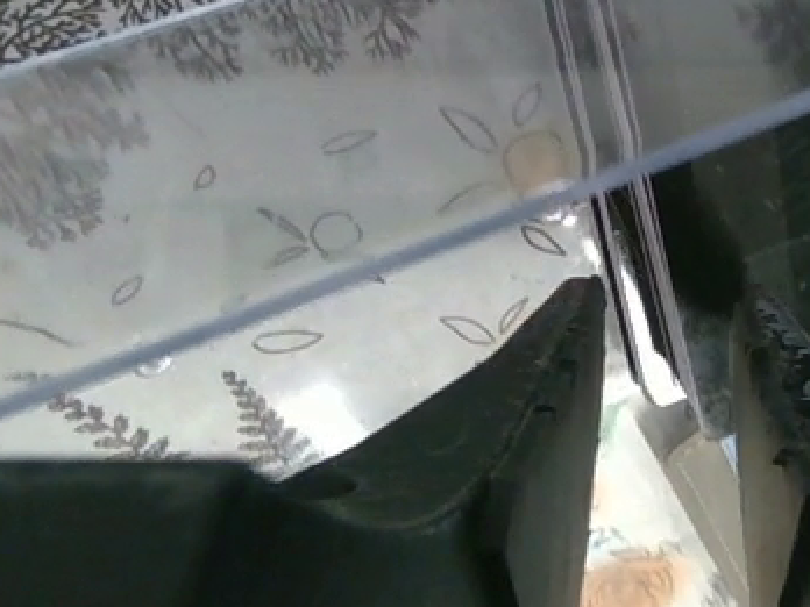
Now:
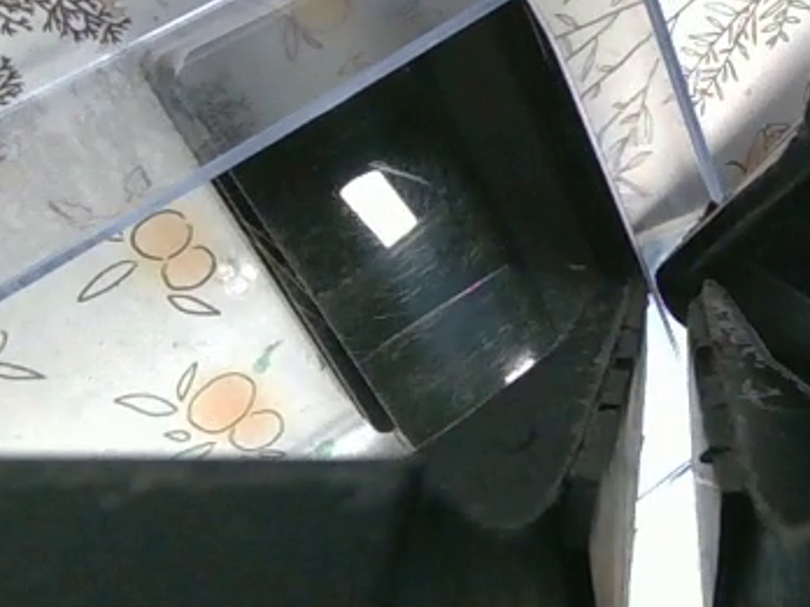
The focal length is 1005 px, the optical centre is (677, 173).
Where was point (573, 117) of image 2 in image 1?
out of view
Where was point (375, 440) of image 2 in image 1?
[666, 411]
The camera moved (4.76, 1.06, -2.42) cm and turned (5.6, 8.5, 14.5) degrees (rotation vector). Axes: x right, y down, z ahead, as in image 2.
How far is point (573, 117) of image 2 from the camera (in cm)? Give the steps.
Match in image 1: out of view, so can't triangulate
Estimated depth ~ 20.6 cm
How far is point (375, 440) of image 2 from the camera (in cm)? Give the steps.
Match in image 1: (666, 411)
Lens distortion: small
Corrected for the turn = (666, 411) rotated by (-5.6, -8.5, -14.5) degrees = (590, 533)
Parallax in x = 590 - 375 = 215 px
Pixels from centre = 590 - 677 = -87 px
Depth = (focal length * move right - pixels from centre * move ahead) / parallax = (1005 * 4.76 - (-87) * (-2.42)) / 215 = (4783.8 - 210.54) / 215 = 4573.26 / 215 = 21.3 cm
